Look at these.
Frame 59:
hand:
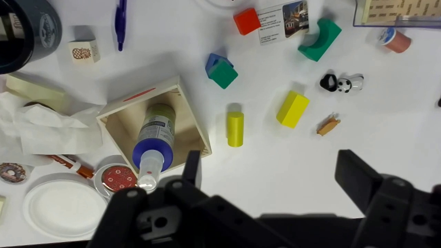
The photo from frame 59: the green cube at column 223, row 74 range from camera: 0.340 m.
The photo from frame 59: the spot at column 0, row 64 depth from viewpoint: 0.299 m.
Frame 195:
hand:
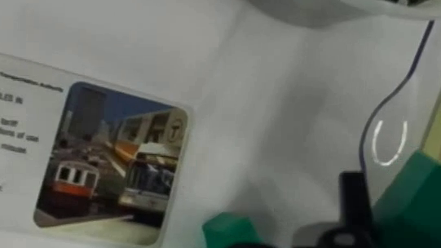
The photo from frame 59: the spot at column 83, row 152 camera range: 0.438 m.
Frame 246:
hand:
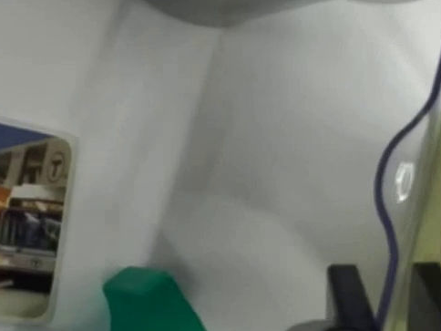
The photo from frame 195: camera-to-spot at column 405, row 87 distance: 0.193 m.
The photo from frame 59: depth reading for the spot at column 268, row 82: 0.451 m.
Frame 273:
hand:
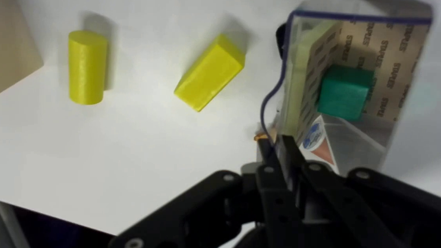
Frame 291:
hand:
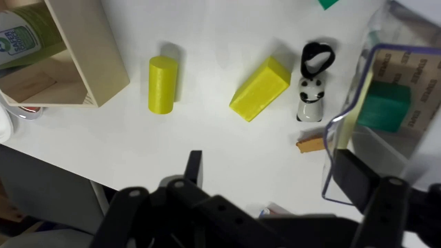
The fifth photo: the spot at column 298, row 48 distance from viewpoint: 0.244 m.
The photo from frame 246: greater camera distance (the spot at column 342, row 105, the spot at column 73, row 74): The spot at column 342, row 105.
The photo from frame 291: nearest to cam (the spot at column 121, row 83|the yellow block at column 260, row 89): The yellow block at column 260, row 89.
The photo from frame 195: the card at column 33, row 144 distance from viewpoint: 0.213 m.
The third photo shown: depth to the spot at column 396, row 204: 0.250 m.
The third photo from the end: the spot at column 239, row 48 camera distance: 0.223 m.
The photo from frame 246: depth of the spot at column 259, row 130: 0.225 m.
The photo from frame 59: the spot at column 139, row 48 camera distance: 0.395 m.
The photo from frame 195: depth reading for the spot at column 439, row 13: 0.170 m.
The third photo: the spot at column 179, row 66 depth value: 0.212 m.
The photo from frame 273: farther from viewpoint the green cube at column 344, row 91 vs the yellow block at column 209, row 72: The yellow block.
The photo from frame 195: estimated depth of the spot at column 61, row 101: 0.216 m.
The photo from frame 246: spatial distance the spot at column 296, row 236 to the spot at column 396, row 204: 0.047 m.
